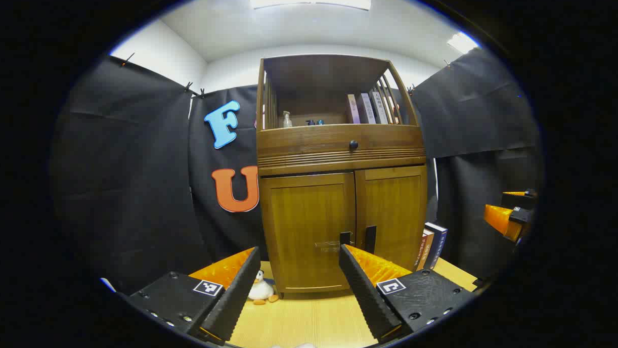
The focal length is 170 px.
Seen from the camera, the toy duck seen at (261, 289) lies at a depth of 43.4 cm.
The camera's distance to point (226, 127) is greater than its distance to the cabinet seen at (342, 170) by 43.3 cm.
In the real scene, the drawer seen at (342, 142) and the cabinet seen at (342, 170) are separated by 8.9 cm, point to point.
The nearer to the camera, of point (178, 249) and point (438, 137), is point (178, 249).
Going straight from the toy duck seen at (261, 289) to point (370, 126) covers 74.0 cm.
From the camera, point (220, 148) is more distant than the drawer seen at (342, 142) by 42.2 cm.
